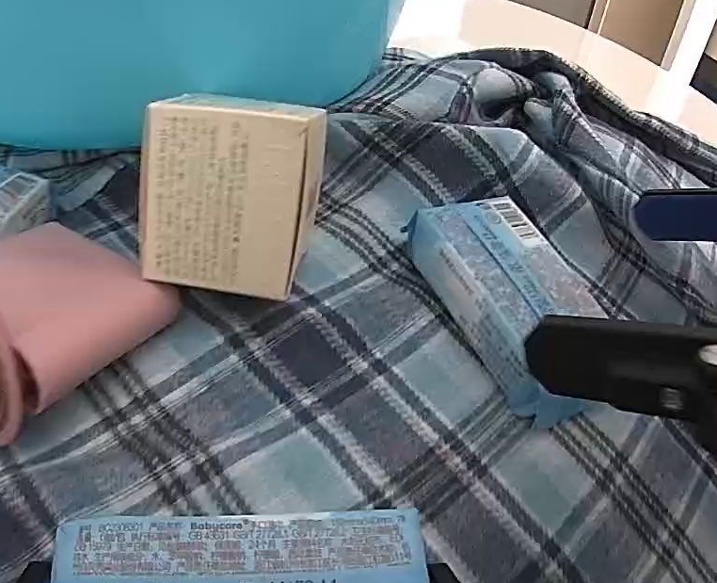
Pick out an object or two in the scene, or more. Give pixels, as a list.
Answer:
- plaid cloth (332, 422)

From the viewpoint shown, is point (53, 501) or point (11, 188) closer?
point (53, 501)

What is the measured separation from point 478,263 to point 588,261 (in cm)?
5.5

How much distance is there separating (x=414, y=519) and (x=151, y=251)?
0.100 m

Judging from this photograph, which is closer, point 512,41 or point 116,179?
point 116,179

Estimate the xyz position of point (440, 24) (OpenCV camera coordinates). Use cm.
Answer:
(6.1, -17.8, 35.4)

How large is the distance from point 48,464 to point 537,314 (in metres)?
0.147

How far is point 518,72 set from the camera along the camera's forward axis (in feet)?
0.895

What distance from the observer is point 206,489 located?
0.436 ft

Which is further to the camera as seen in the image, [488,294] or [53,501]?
[488,294]

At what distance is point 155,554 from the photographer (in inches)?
3.58

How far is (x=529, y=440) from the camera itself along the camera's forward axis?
154mm

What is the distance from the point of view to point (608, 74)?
1.140ft

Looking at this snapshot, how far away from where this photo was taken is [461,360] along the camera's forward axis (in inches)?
6.74

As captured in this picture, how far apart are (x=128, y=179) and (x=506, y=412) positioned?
15.0 cm

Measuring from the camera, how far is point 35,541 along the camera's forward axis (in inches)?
4.49

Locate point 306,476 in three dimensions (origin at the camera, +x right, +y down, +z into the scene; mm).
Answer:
(-12, 46, 139)

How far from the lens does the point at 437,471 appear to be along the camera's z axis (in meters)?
0.144
